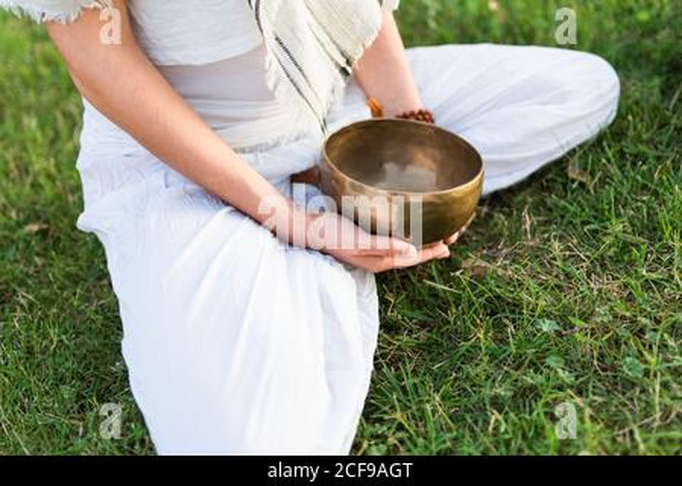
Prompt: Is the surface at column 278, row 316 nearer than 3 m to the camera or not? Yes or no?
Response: yes

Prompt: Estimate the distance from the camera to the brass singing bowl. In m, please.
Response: approx. 1.70 m

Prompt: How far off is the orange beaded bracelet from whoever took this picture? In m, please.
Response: approx. 1.71 m

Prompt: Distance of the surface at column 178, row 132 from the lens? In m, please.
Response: approx. 1.48 m

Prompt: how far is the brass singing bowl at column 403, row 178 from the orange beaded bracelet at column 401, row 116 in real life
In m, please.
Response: approx. 0.07 m

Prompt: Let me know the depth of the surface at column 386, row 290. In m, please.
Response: approx. 1.62 m

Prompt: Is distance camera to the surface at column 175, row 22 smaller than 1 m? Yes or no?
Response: no

